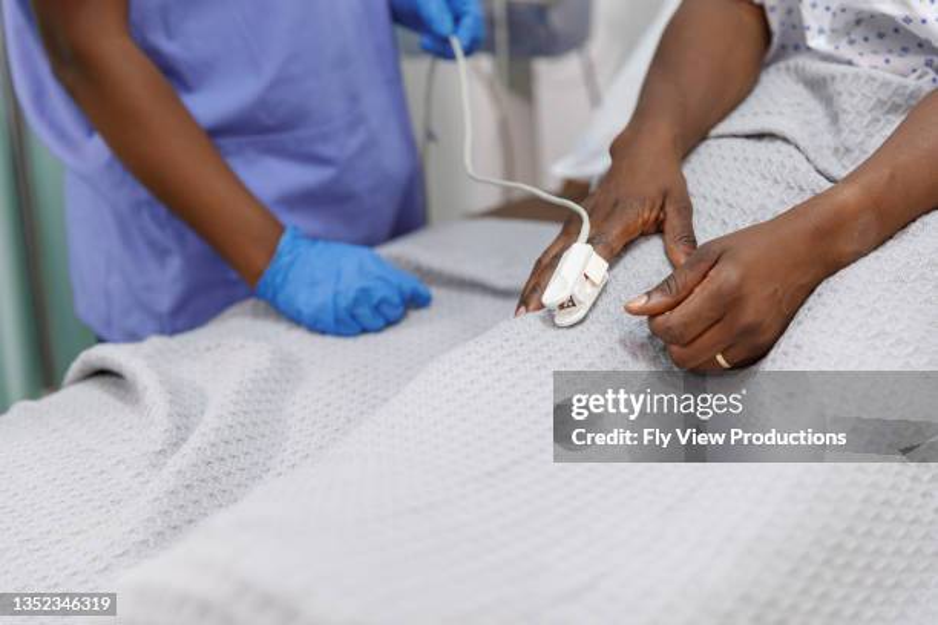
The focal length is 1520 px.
Check whether the spot at pixel (336, 510) lies at a greater depth than the spot at pixel (396, 293). Answer yes or no. Answer: no
Find the distance between the spot at pixel (104, 173) and the camera. A rough figure will do. Don't use digits. Answer: one thousand two hundred eighty millimetres
Please give distance of the spot at pixel (396, 293) from the blue latex glove located at (337, 287). A rough figure will do. Don't use digits. Answer: forty-nine millimetres
Determine whether the blue latex glove located at (337, 287) is positioned farther from the camera than the spot at pixel (839, 248). Answer yes or no. Answer: yes
